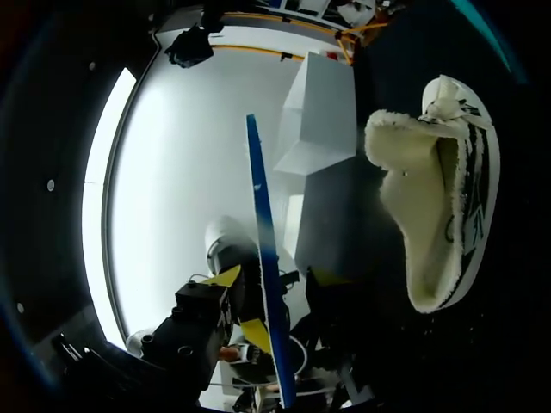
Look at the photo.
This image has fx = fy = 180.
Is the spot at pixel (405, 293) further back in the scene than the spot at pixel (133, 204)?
Nope
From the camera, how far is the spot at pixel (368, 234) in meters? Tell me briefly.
0.31 m.
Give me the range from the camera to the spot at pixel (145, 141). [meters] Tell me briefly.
About 1.44 m from the camera.
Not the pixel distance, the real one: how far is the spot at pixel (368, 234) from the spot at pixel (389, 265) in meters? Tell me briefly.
Looks like 0.08 m.
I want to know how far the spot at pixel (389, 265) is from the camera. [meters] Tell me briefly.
The camera is 0.24 m from the spot at pixel (389, 265).
